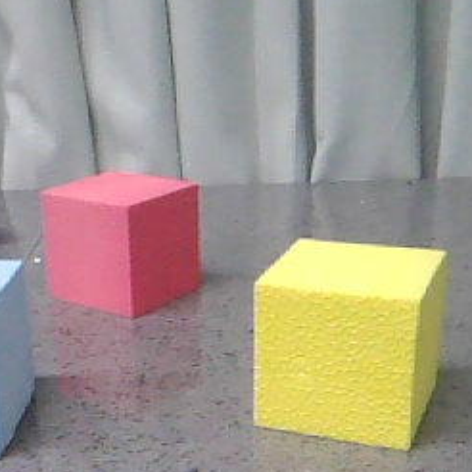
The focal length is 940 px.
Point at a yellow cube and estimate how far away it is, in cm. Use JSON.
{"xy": [348, 313], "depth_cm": 33.6}
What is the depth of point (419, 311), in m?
0.33
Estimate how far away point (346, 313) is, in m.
0.34
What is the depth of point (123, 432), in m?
0.37
